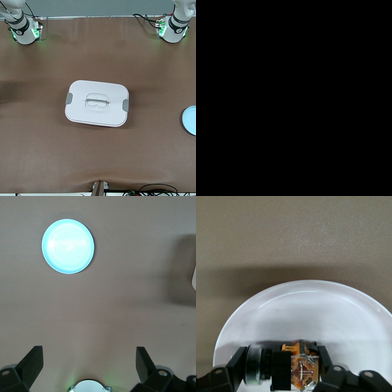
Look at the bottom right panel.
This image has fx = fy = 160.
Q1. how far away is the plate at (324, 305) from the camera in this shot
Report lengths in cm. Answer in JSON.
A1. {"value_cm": 14.9}

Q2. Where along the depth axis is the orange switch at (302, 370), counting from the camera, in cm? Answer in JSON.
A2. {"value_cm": 13.2}

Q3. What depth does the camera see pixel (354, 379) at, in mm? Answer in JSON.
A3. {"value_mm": 106}

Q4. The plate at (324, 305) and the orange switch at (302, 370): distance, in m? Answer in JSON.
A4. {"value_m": 0.059}

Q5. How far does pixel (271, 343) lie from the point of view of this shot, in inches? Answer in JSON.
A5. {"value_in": 6.3}

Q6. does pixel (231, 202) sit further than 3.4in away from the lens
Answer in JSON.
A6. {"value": true}

